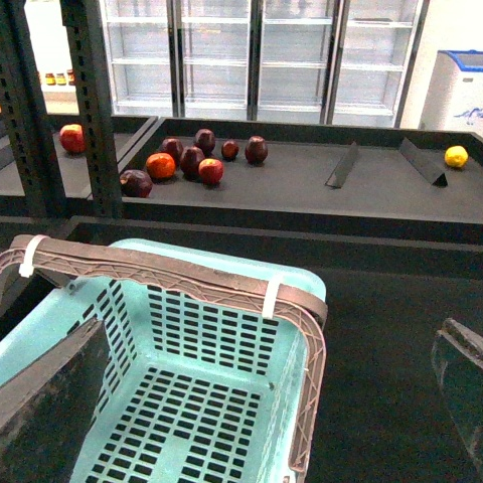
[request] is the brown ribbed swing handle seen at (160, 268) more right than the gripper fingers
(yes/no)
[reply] no
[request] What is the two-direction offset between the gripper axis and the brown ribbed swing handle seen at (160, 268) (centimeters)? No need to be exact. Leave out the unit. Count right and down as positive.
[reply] (-6, 10)
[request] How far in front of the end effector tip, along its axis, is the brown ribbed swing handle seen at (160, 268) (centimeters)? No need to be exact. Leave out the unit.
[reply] 18
